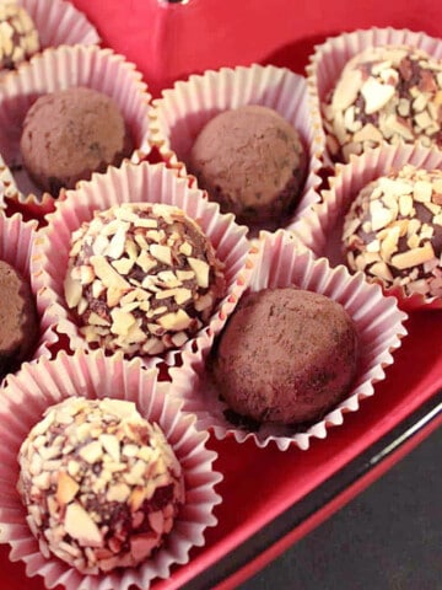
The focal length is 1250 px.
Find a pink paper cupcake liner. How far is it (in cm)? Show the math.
Pixel: (329, 284)
Opposite edges: (199, 427), (368, 284)
Size in pixels = √((368 - 199)² + (427 - 284)²) = 221 px
Real size ≈ 4.4 cm
Distance = focal length × real size / size in pixels = 1250 × 4.4 / 221 = 24.9 cm
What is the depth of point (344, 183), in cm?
26.9
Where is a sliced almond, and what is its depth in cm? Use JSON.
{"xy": [81, 526], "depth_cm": 21.1}
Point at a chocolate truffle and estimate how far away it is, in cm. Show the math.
Pixel: (98, 484)
Opposite edges: (68, 398), (128, 566)
Size in pixels = √((128 - 68)² + (566 - 398)²) = 178 px
Real size ≈ 3.0 cm
Distance = focal length × real size / size in pixels = 1250 × 3.0 / 178 = 21.1 cm
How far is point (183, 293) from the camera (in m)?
0.241
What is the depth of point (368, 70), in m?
0.277
